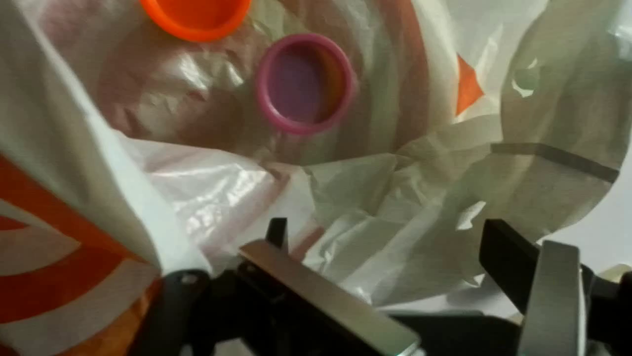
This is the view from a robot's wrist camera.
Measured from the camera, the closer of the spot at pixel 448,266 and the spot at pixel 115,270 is the spot at pixel 448,266.
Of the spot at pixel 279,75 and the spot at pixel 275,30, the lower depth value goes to the spot at pixel 279,75.
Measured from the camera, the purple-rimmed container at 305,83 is 194 millimeters away.
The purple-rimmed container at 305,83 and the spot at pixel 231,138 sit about 71 millimeters from each other.
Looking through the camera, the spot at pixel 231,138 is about 238 millimeters away.
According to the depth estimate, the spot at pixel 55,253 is 202 millimeters from the camera.
